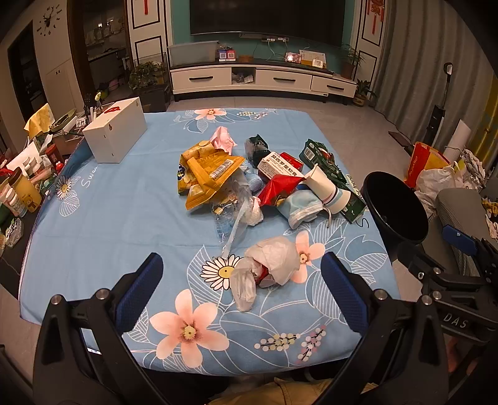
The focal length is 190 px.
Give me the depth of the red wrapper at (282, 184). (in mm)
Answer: 298 millimetres.
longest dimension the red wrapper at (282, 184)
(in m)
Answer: 0.065 metres.
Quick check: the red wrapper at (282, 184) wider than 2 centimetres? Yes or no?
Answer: Yes.
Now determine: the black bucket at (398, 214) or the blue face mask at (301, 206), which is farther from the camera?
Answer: The black bucket.
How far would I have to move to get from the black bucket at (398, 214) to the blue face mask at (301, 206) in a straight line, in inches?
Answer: 15.9 inches.
